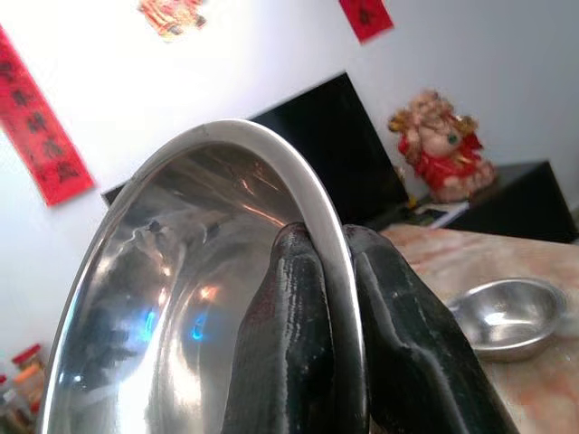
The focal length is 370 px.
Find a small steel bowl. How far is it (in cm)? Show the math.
Position in the image: (502, 316)
Endpoints: (494, 281), (537, 352)
Span in pixels = √((537 - 494)² + (352 - 281)²) = 83 px
Real span ≈ 8.6 cm
Depth = focal length × real span / span in pixels = 370 × 8.6 / 83 = 38.3 cm
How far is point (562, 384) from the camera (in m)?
0.312
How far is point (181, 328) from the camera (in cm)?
16.9
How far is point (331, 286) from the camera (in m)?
0.070
